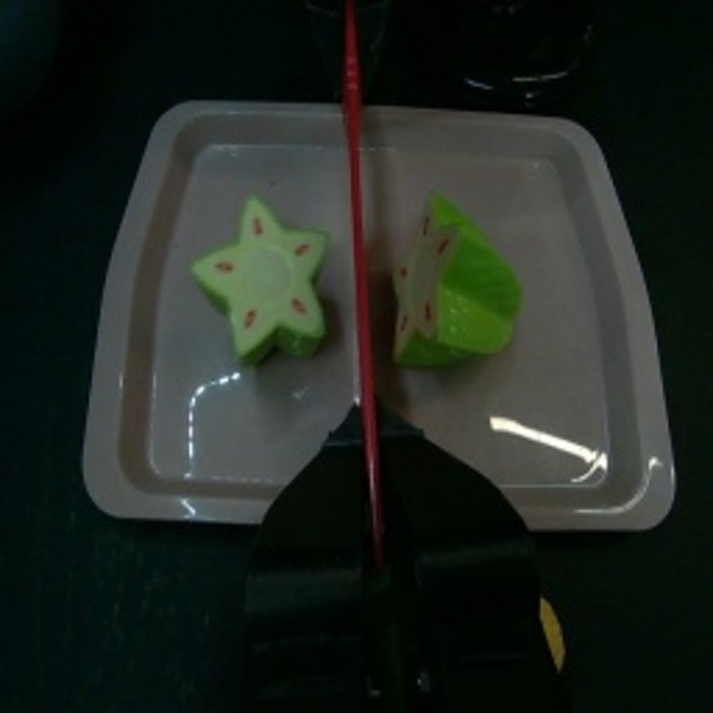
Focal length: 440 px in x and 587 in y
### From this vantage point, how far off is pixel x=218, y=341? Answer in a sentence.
The depth of pixel x=218, y=341 is 17.7 cm.

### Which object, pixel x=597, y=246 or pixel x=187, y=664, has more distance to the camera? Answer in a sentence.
Ranking pixel x=597, y=246 and pixel x=187, y=664 by depth, the farther comes out as pixel x=597, y=246.

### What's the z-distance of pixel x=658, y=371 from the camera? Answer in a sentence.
Pixel x=658, y=371 lies at roughly 17.2 cm from the camera.

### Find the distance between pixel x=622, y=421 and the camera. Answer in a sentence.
The range from the camera to pixel x=622, y=421 is 17.0 cm.

